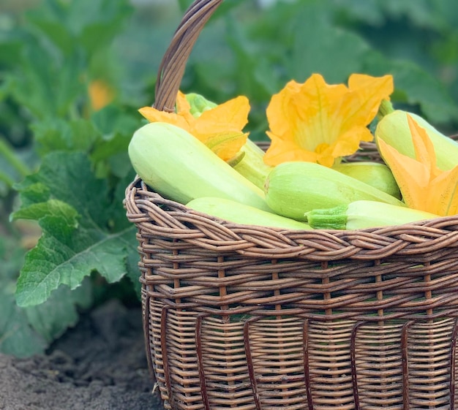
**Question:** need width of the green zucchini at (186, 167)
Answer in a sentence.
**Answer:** The green zucchini at (186, 167) has a width of 64 millimetres.

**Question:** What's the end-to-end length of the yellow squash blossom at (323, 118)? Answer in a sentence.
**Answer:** Judging from the image, the yellow squash blossom at (323, 118) is about 156 millimetres long.

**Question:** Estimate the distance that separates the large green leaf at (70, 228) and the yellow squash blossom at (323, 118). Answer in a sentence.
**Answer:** A string stretched from the large green leaf at (70, 228) to the yellow squash blossom at (323, 118) would measure 295 millimetres.

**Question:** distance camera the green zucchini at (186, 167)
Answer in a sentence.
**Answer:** The distance between the lens and the green zucchini at (186, 167) is 988 millimetres.

